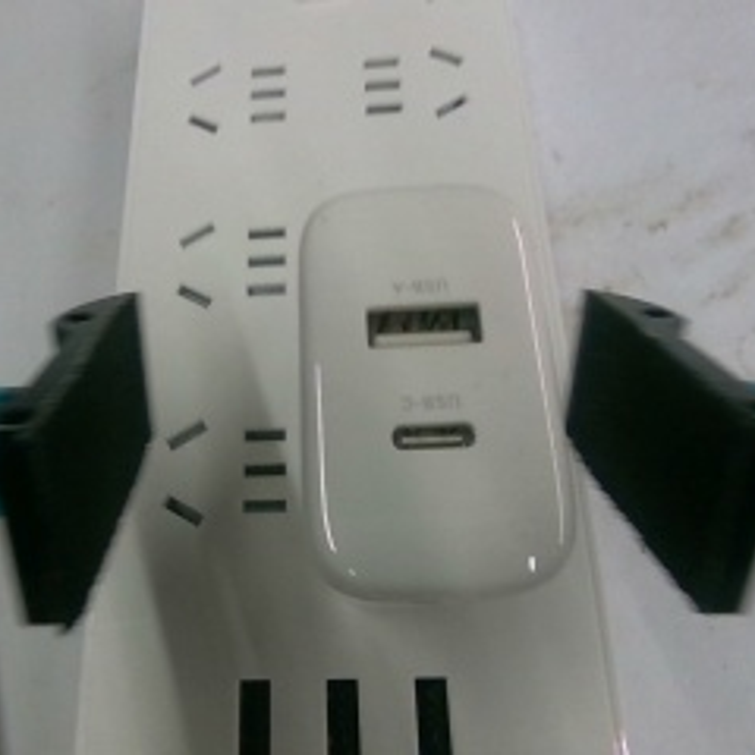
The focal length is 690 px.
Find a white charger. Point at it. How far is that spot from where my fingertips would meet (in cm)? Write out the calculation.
Where the fingertips would meet: pixel (359, 416), depth ≈ 11.2 cm
White charger: pixel (432, 391), depth ≈ 12.3 cm
Forward = object depth − fingertip depth = 12.3 − 11.2 = 1.1 cm
Right of the fingertips ≈ 1.4 cm
Down from the fingertips ≈ -0.4 cm
Straight-line distance = √(forward² + right² + down²) = √(1.1² + 1.4² + (-0.4)²) = 1.8 cm
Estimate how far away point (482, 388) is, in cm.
12.2
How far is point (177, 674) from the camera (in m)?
0.11
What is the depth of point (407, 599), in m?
0.11
